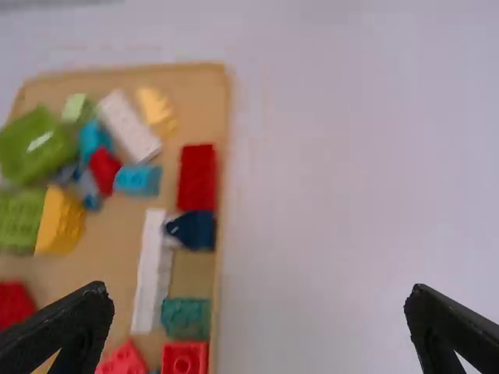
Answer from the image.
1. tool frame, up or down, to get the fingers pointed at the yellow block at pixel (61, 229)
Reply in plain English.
For pointing at the yellow block at pixel (61, 229), the required vertical shift in the gripper frame is down.
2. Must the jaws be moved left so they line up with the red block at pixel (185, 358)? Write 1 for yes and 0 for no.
1
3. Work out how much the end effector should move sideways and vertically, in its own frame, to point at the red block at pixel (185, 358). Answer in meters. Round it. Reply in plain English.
The in-plane displacement from the gripper axis to the red block at pixel (185, 358) amounts to 0.05 metres to the left and 0.14 metres down.
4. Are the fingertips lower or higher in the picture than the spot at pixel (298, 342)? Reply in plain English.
The fingertips are higher in the picture.
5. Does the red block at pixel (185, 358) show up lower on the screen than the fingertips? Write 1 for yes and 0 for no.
1.
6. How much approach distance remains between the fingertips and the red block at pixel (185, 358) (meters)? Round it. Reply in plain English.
0.08 metres along the approach axis.
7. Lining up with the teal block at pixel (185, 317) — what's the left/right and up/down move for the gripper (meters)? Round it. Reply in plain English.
0.06 metres to the left and 0.12 metres down should do it.
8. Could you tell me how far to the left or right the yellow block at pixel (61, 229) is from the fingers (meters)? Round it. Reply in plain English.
0.18 metres to the left to line up with the yellow block at pixel (61, 229).
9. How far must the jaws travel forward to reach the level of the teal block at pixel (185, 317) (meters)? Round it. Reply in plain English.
The teal block at pixel (185, 317): 0.10 metres.
